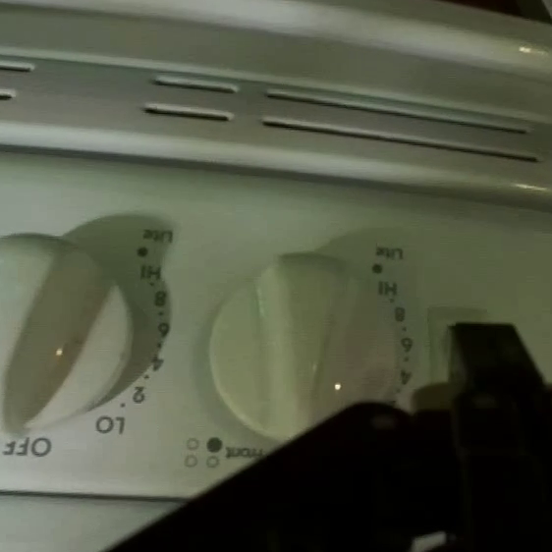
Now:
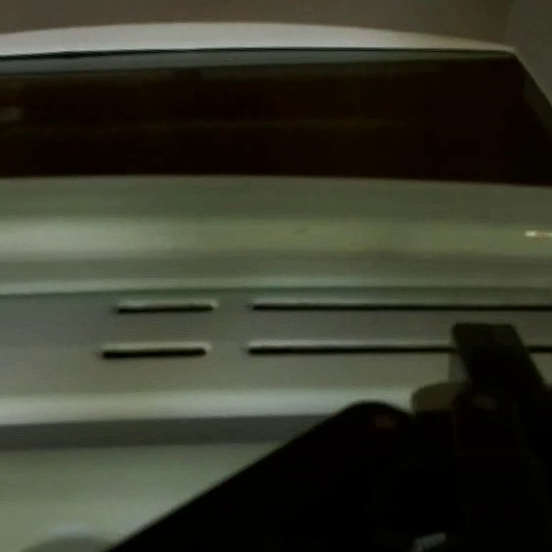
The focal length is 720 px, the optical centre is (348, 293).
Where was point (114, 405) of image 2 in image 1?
[156, 144]
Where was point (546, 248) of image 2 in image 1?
[506, 58]
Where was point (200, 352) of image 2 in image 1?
[224, 118]
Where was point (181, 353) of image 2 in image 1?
[208, 117]
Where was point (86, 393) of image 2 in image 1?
[135, 132]
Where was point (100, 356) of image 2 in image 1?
[143, 110]
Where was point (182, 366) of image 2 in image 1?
[209, 126]
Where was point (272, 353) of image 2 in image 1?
[283, 127]
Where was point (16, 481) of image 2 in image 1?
[85, 179]
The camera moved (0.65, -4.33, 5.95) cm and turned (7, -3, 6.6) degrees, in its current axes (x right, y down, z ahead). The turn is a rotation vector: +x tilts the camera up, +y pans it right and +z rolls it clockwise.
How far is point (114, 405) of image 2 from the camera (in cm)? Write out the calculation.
In image 1: (156, 144)
Lens distortion: small
Corrected for the turn = (156, 144) rotated by (-7, 3, -6.6) degrees = (188, 255)
Shift in y = 255 - 405 = -150 px
Pixels from centre = 255 - 293 = -38 px
Depth = (focal length * move down - pixels from centre * move ahead) / shift = (720 * (-4.33) - (-38) * 5.95) / (-150) = (-3117.6 - (-226.1)) / (-150) = -2891.5 / (-150) = 19.3 cm
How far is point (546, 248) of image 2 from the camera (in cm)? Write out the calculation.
In image 1: (506, 58)
Lens distortion: small
Corrected for the turn = (506, 58) rotated by (-7, 3, -6.6) degrees = (517, 132)
Shift in y = 132 - 248 = -116 px
Pixels from centre = 132 - 293 = -161 px
Depth = (focal length * move down - pixels from centre * move ahead) / shift = (720 * (-4.33) - (-161) * 5.95) / (-116) = (-3117.6 - (-957.95)) / (-116) = -2159.65 / (-116) = 18.6 cm
